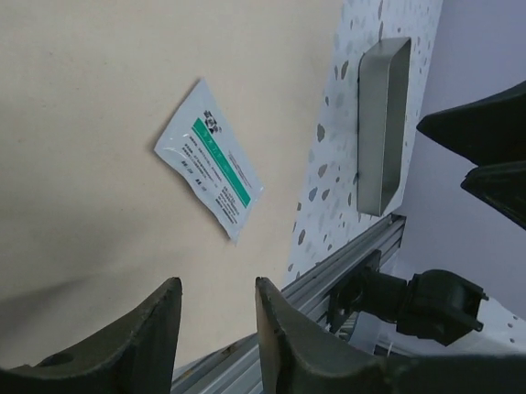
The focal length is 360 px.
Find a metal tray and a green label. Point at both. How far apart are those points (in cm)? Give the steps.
Metal tray: at (384, 66), depth ≈ 35.0 cm
Green label: at (199, 128), depth ≈ 18.6 cm
Gap in the image plane ≈ 19.5 cm
Depth gap = 35.0 − 18.6 = 16.4 cm
Distance = √(gap in the image plane² + depth gap²) = √(19.5² + 16.4²) = 25.5 cm
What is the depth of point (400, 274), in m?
0.783
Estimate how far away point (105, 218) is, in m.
0.155
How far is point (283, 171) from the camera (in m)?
0.277
